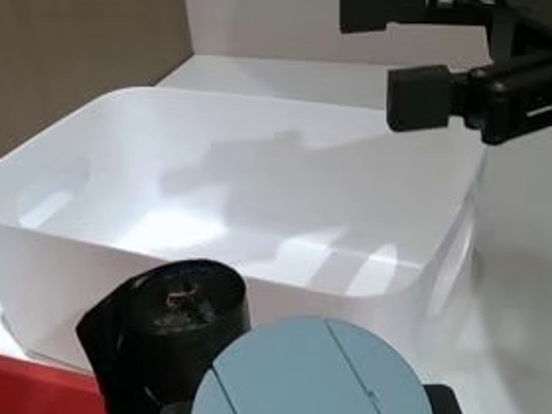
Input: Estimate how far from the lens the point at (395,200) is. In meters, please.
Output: 0.566 meters
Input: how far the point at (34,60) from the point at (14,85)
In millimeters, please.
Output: 34 millimeters
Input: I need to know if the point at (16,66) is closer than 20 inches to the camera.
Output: No
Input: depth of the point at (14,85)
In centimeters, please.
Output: 70.8 centimeters
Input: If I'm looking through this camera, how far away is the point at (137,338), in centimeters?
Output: 27.9 centimeters
